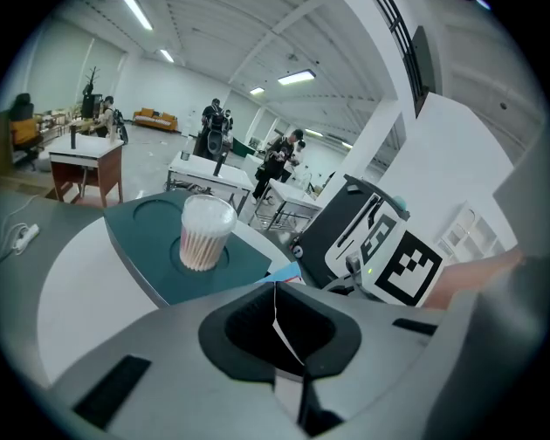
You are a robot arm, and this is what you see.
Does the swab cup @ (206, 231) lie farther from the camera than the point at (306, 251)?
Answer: no
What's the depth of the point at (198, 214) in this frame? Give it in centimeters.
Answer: Roughly 11.6 cm from the viewpoint.
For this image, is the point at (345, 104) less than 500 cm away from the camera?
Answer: yes
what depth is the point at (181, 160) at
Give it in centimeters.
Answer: Roughly 87.3 cm from the viewpoint.
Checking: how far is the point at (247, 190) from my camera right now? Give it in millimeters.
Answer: Close to 1181 mm.
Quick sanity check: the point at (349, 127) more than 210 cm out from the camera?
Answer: yes
